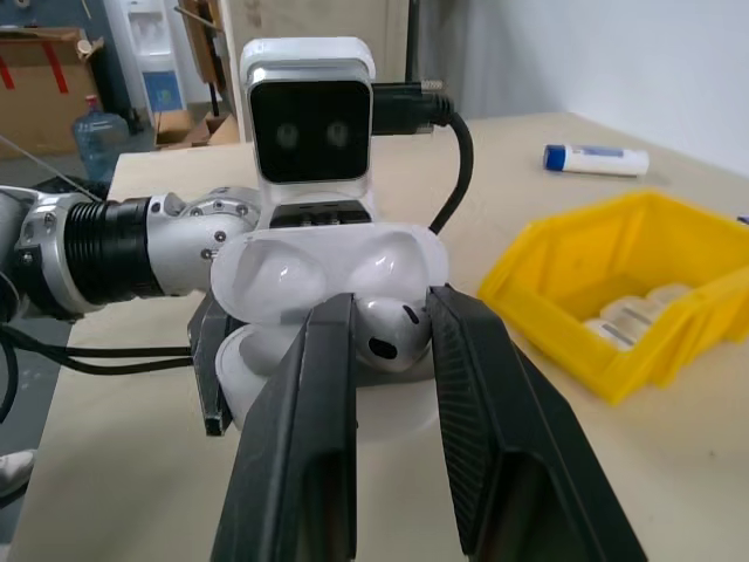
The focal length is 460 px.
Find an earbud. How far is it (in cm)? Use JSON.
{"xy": [393, 328], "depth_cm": 9.6}
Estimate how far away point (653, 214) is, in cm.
37.7
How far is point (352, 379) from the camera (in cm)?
6.7
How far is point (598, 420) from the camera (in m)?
0.270
